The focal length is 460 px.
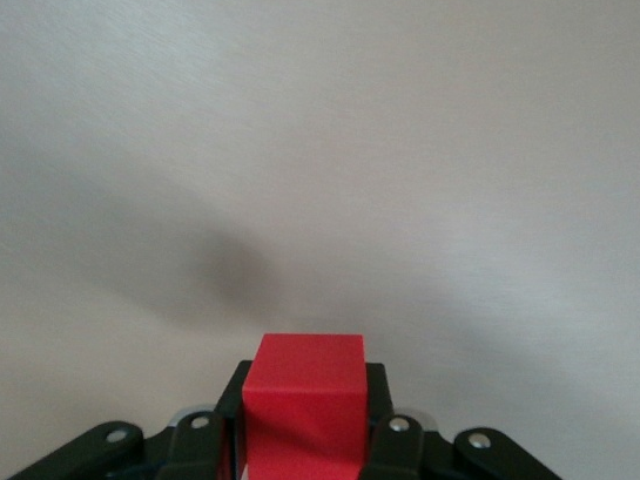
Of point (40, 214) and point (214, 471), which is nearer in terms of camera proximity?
point (214, 471)

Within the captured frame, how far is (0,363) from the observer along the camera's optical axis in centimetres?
19.2

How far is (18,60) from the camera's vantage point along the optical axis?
0.176 m

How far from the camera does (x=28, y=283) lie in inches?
7.43

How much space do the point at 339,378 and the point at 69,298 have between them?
123 millimetres

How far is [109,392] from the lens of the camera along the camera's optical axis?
0.643ft

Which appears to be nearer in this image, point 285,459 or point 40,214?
point 285,459

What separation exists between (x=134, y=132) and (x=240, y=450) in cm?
12.5

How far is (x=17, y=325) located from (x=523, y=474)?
19.4 centimetres

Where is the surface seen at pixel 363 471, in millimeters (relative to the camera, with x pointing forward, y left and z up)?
(91, -9, -47)

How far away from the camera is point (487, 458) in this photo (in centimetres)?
10.1

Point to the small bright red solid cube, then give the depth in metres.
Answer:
[303,413], 0.128 metres

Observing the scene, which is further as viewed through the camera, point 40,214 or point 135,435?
point 40,214

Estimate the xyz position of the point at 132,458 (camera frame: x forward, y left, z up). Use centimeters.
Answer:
(11.0, 4.5, -5.2)

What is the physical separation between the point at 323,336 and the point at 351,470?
0.045 meters

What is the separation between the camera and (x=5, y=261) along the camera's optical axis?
18.7cm

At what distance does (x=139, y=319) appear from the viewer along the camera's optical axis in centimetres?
19.3

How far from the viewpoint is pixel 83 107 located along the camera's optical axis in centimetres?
18.0
